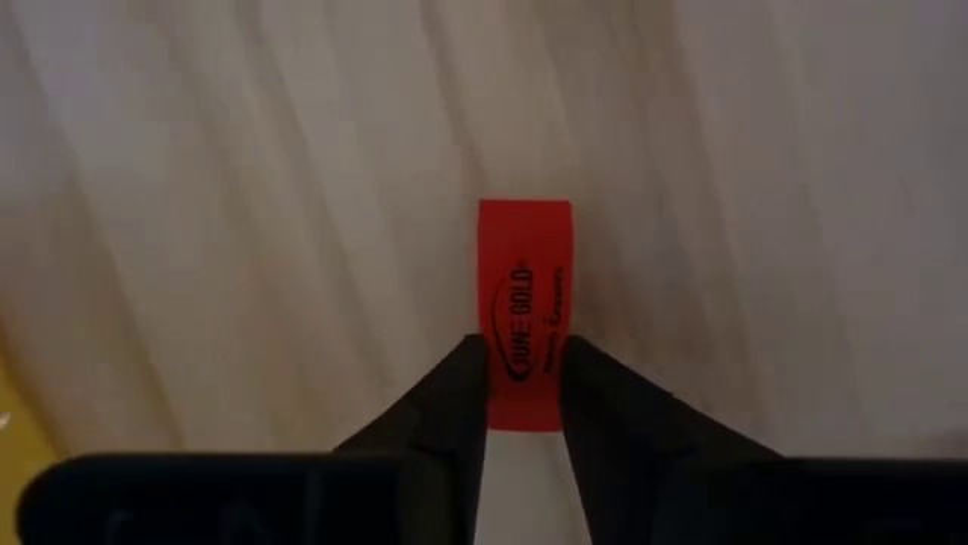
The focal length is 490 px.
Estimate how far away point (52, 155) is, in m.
0.12
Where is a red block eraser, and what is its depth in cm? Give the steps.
Location: (527, 288)
Opposite edges: (525, 200), (525, 430)
Apparent size = 430 - 200 = 230 px
Physical size ≈ 4.8 cm
Distance = focal length · physical size / apparent size = 490 · 4.8 / 230 = 10.2 cm
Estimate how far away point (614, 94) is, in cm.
10.8
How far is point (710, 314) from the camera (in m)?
0.11
